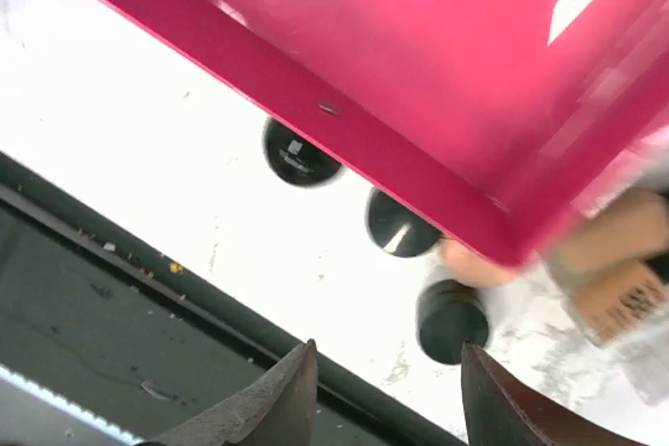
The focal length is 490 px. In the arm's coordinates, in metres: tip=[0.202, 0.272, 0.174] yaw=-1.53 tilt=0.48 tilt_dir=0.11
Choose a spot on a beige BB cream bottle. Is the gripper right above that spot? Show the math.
Beige BB cream bottle: at (612, 305)
Where the gripper would land: (398, 236)
Offset right in the picture ≈ 0.124 m
Offset up in the picture ≈ -0.041 m
Picture right, in the arm's axes = (cos(yaw), sin(yaw)) = (cos(-1.53), sin(-1.53)) = (0.041, -0.999)
Picture up, in the arm's axes = (-sin(yaw), cos(yaw)) = (0.999, 0.041)
Move = offset right × picture right + offset up × picture up = 0.124 × (0.041, -0.999) + (-0.041) × (0.999, 0.041) = (-0.036, -0.126) m
Goal = tip + move = (0.202, 0.272) + (-0.036, -0.126) = (0.166, 0.146) m
Distance to move = √((-0.036)² + (-0.126)²) = 0.131 m
Lined up (within 0.02 m)? 0.131 ≥ 0.02, so no
